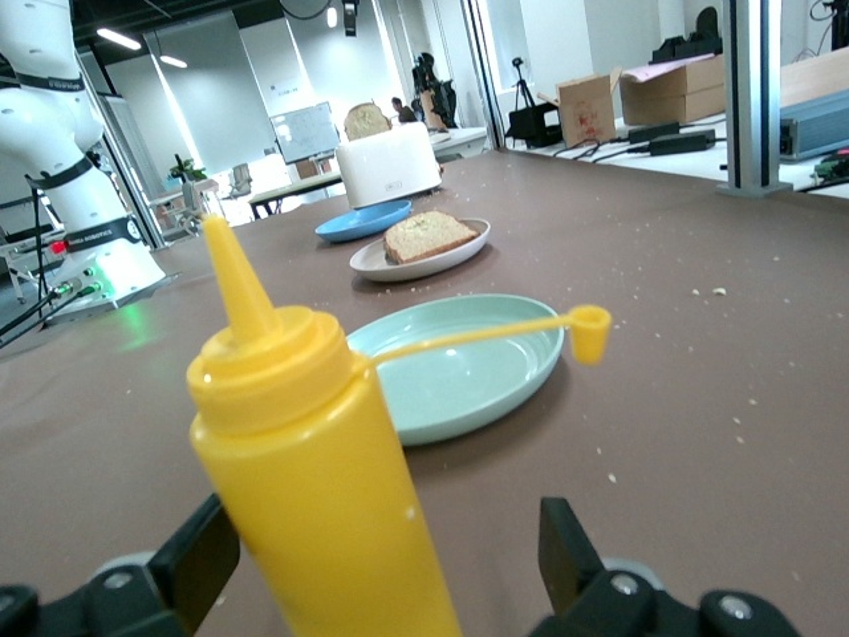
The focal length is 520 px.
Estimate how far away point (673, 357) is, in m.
0.342
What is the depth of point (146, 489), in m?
0.360
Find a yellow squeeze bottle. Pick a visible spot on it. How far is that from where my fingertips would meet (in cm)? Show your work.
Where the fingertips would meet: at (394, 507), depth ≈ 16.4 cm
Yellow squeeze bottle: at (296, 443), depth ≈ 10.9 cm
Ahead = object depth - fingertip depth = 10.9 - 16.4 = -5.5 cm
Right of the fingertips ≈ -1.7 cm
Down from the fingertips ≈ -3.4 cm
Straight-line distance = sqrt(ahead^2 + right^2 + down^2) = sqrt((-5.5)^2 + (-1.7)^2 + (-3.4)^2) = 6.7 cm
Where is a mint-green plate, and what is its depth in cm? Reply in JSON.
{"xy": [446, 392], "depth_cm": 36.2}
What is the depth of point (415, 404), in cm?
35.9
